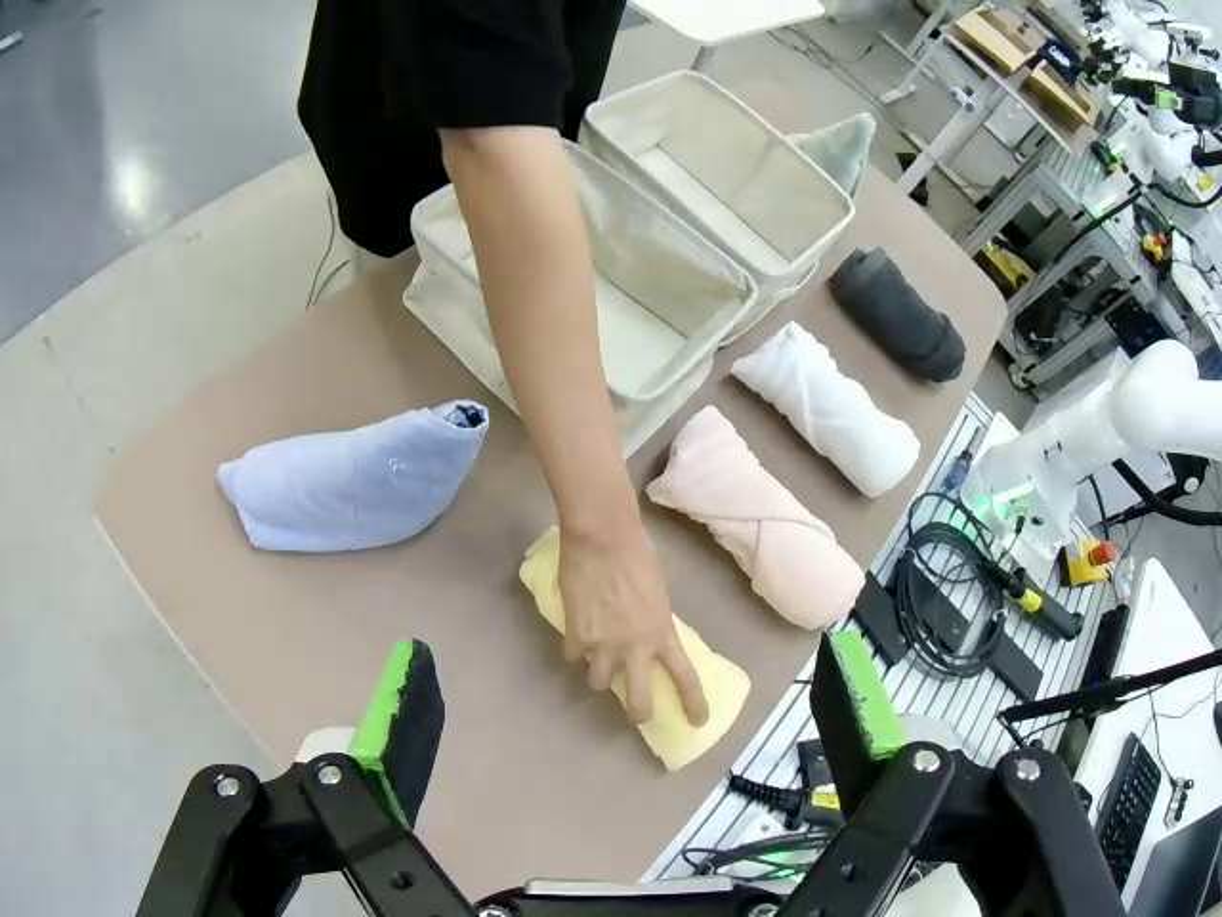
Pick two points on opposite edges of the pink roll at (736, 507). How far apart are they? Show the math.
Physical span ~ 22.6 cm
Endpoints: (673, 443), (844, 615)
Apparent span = sqrt((844 - 673)**2 + (615 - 443)**2) = 243 px
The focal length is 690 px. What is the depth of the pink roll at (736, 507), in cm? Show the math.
Distance = focal length * physical span / apparent span = 690 * 22.6 / 243 = 64.2 cm
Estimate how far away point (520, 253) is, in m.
0.45
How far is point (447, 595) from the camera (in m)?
0.57
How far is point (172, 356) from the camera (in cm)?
142.9
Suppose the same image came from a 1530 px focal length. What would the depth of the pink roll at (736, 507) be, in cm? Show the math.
Distance = focal length * physical span / apparent span = 1530 * 22.6 / 243 = 142.3 cm
